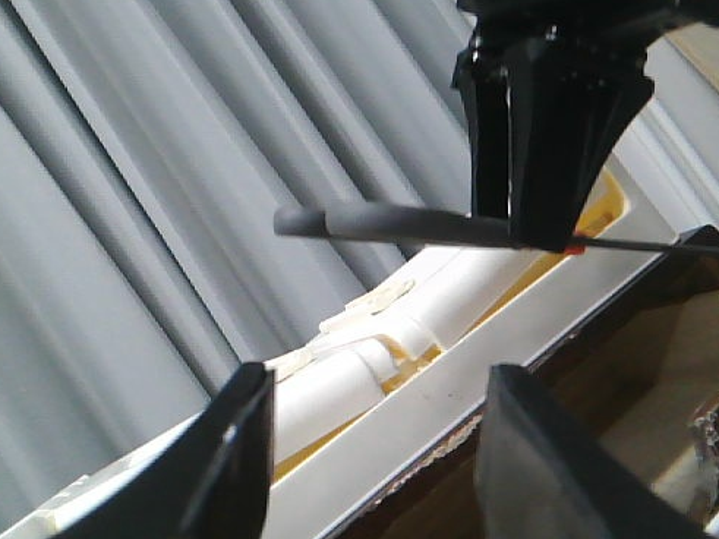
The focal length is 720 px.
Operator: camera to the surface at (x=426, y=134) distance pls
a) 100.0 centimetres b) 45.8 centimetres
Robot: a
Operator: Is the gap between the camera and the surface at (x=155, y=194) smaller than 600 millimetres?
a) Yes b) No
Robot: b
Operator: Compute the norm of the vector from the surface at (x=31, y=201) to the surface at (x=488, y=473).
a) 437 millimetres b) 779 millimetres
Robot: b
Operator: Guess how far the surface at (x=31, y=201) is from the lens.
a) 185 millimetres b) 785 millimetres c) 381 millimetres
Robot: b
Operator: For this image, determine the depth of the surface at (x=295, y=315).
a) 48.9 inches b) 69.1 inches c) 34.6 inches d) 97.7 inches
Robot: c
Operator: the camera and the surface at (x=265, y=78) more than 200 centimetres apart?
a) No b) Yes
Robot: a
